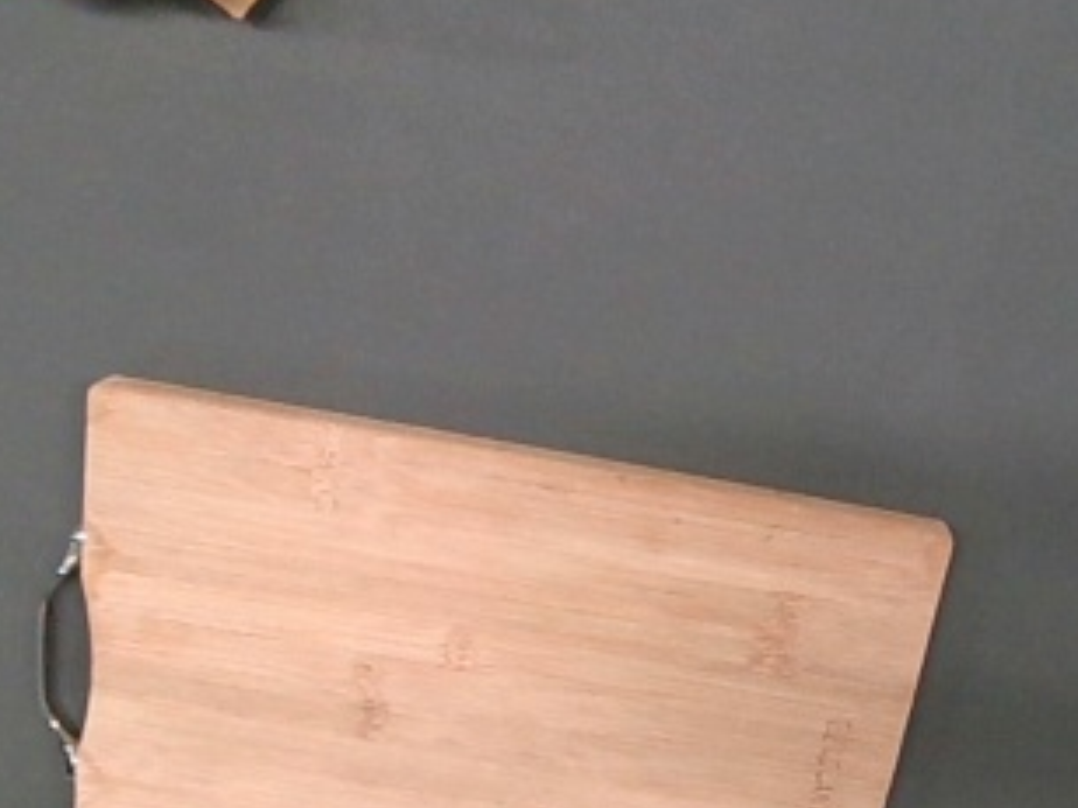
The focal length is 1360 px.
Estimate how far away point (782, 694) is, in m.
0.541
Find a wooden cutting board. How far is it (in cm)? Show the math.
Pixel: (474, 711)
Opposite edges: (92, 644), (889, 781)
Size in the image = √((889 − 92)² + (781 − 644)²) = 809 px
Real size ≈ 32.7 cm
Distance = focal length × real size ÷ size in the image = 1360 × 32.7 ÷ 809 = 55.0 cm
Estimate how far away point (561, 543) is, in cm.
52.4
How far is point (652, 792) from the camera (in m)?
0.558
